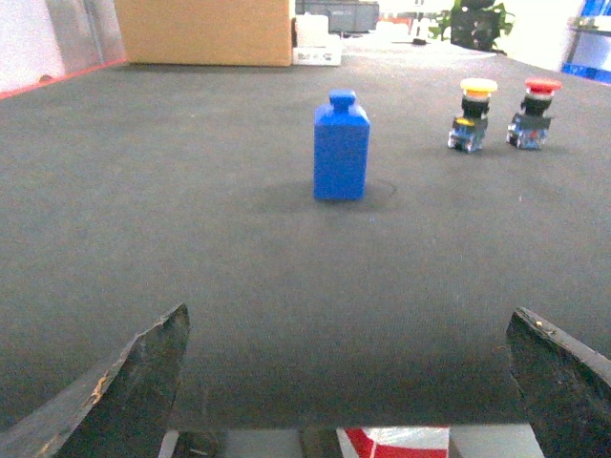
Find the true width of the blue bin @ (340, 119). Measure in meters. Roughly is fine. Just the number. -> 0.05
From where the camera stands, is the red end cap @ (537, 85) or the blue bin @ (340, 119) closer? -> blue bin
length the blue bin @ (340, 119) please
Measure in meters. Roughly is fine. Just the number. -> 0.10
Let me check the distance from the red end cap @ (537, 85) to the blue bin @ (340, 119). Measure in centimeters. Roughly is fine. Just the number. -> 29
